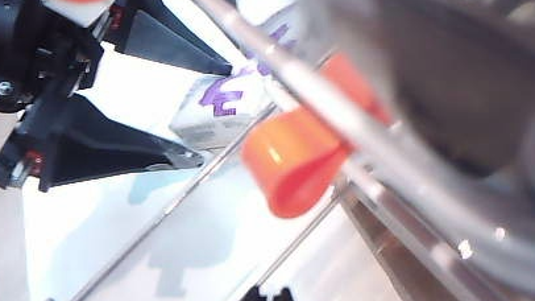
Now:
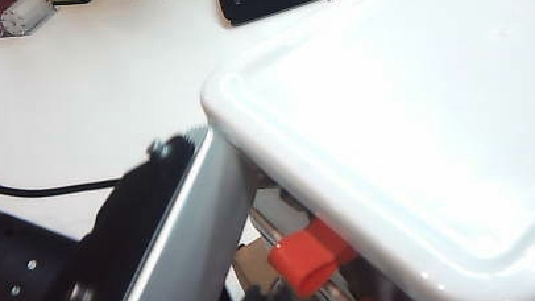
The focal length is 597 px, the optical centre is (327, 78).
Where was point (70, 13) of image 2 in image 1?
out of view
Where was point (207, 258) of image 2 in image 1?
moved
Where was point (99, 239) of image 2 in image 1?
moved
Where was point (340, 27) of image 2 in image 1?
out of view
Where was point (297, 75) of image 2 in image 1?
out of view
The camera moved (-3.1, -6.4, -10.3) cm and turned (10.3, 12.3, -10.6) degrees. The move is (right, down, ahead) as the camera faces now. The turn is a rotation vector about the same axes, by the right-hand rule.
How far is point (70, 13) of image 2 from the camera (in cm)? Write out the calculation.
Match in image 1: out of view, so can't triangulate
Depth by eye ≈ 95.6 cm
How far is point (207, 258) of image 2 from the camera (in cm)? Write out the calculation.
Match in image 1: it moved, so can't triangulate
Depth by eye ≈ 16.2 cm
